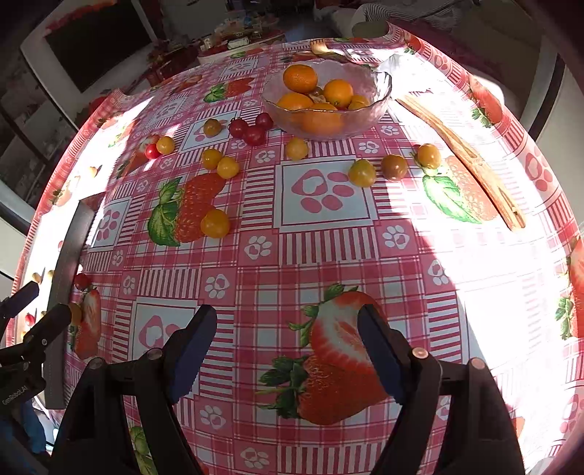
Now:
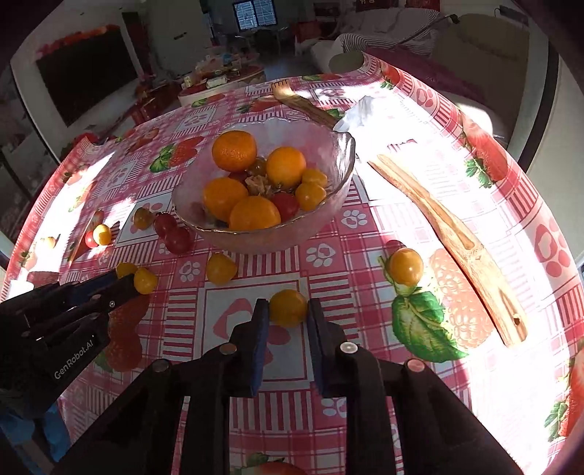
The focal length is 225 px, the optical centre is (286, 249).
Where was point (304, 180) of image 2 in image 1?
[354, 101]
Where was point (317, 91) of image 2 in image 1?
[348, 51]
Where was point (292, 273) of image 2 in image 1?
[350, 155]
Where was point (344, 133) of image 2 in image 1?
[382, 72]
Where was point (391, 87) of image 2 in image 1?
[413, 52]
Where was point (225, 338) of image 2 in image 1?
[302, 194]
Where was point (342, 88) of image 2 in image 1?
[370, 50]
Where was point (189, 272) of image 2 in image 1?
[265, 156]
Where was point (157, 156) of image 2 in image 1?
[208, 92]
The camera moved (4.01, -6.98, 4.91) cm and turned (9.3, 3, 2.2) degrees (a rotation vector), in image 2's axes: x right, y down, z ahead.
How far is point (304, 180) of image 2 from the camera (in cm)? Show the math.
Match in image 1: (354, 101)
Lens distortion: too large to triangulate
Depth: about 16.6 cm
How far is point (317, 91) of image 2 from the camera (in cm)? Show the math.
Match in image 1: (348, 51)
Lens distortion: too large to triangulate
Depth: about 32.6 cm
